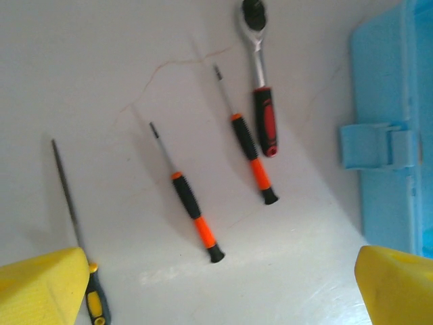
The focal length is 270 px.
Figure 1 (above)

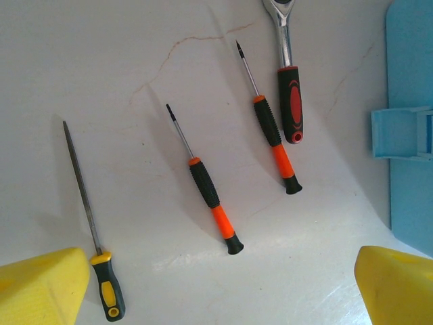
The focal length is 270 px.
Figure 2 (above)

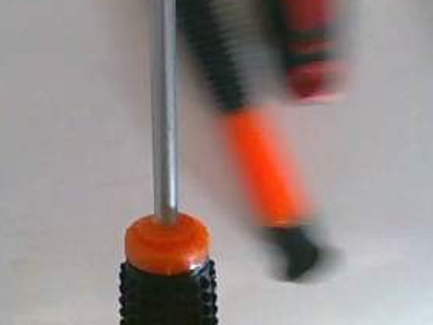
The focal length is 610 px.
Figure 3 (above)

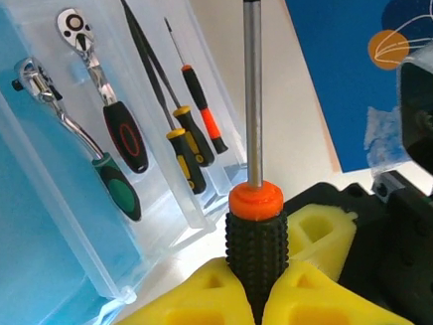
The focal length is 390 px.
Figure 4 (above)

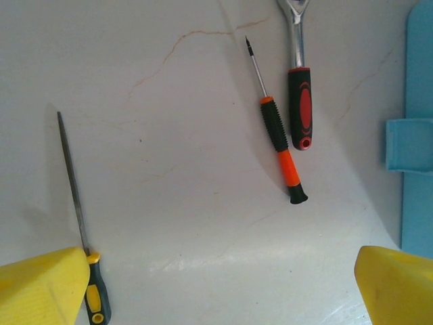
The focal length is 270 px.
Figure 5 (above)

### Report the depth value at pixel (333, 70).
Approximately 232mm.

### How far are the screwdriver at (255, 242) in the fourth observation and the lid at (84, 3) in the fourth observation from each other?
Approximately 296mm.

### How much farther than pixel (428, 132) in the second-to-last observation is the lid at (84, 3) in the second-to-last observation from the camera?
Approximately 200mm.

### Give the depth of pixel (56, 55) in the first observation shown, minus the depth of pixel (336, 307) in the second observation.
-79mm.

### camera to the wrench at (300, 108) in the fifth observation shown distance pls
Approximately 214mm.

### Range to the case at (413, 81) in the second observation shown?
Approximately 233mm.

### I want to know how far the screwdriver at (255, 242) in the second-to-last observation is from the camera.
Approximately 83mm.

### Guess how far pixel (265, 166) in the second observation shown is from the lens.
Approximately 248mm.

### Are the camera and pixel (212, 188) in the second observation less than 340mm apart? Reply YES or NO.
YES.

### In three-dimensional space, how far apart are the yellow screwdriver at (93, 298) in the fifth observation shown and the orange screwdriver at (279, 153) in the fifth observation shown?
Approximately 188mm.

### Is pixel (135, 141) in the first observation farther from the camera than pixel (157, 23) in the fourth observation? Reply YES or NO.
NO.

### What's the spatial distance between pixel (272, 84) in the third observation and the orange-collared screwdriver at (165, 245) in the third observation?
Approximately 76mm.

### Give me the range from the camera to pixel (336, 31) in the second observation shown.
Approximately 246mm.

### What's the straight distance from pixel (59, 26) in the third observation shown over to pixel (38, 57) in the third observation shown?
Approximately 8mm.

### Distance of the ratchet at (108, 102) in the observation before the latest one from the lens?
Approximately 335mm.

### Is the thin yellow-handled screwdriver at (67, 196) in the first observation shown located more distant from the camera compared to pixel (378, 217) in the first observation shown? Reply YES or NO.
NO.

